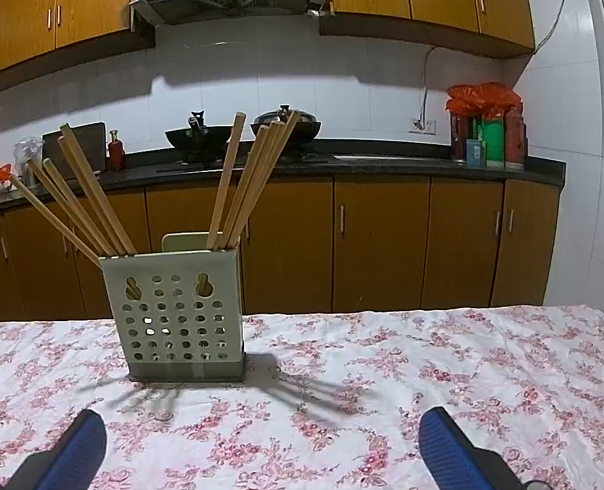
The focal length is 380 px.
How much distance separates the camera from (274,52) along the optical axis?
1876 mm

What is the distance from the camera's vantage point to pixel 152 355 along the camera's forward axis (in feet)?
1.180

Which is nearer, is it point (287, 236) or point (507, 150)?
point (287, 236)

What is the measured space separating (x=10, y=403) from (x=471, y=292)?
1786mm

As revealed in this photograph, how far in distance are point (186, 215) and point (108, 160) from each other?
0.795 metres

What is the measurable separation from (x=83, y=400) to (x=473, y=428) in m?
0.388

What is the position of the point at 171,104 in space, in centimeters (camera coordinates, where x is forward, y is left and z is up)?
(189.1, 68.1, 78.9)

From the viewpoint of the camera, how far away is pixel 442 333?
1.571 ft

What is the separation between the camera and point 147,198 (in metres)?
1.459

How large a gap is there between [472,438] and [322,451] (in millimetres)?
137

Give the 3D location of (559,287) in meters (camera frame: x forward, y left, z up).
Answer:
(1.611, -1.319, -0.155)

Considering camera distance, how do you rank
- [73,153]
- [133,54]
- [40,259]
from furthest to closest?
[133,54] > [40,259] > [73,153]

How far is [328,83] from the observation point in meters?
1.939

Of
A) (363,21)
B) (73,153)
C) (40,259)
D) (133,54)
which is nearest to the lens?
(73,153)

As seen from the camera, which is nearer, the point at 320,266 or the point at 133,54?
the point at 320,266

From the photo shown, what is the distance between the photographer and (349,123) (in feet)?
6.566

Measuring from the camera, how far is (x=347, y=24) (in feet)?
5.525

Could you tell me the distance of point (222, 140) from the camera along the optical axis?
166.6cm

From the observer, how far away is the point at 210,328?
35.4 centimetres

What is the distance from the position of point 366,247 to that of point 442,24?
46.86 inches

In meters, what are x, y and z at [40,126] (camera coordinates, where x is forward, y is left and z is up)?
(1.822, 1.521, 0.790)

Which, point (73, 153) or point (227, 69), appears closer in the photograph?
point (73, 153)

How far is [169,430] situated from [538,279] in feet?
6.378
